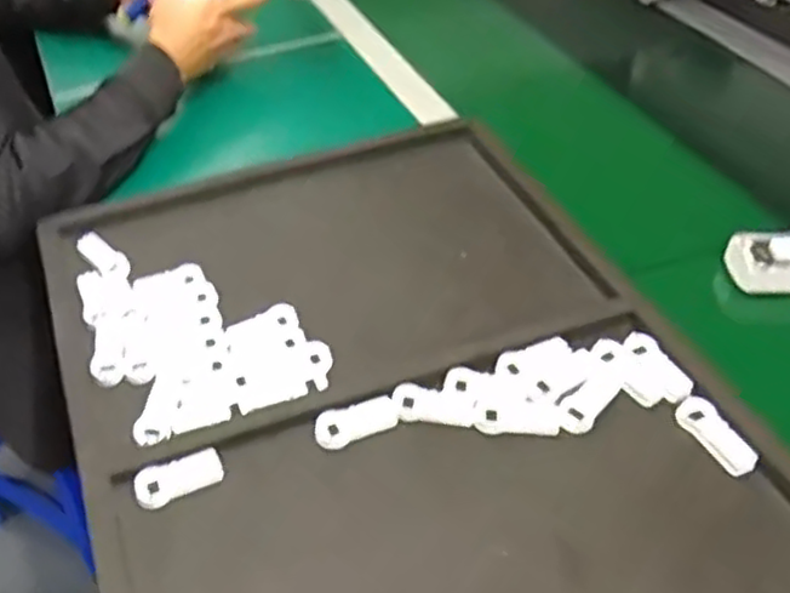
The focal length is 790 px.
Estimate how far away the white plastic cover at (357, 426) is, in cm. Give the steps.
Endpoints: (314, 435), (399, 411)
Real size ≈ 6.1 cm
Size in pixels = √((399 - 314)² + (435 - 411)²) = 88 px
Distance from the camera = focal length · real size / size in pixels = 790 · 6.1 / 88 = 54.8 cm
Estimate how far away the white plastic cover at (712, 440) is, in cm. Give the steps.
Endpoints: (682, 401), (753, 471)
Real size ≈ 6.5 cm
Size in pixels = √((753 - 682)² + (471 - 401)²) = 100 px
Distance from the camera = focal length · real size / size in pixels = 790 · 6.5 / 100 = 51.4 cm
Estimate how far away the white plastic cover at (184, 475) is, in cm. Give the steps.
Endpoints: (134, 494), (223, 465)
Real size ≈ 6.1 cm
Size in pixels = √((223 - 134)² + (494 - 465)²) = 94 px
Distance from the camera = focal length · real size / size in pixels = 790 · 6.1 / 94 = 51.3 cm
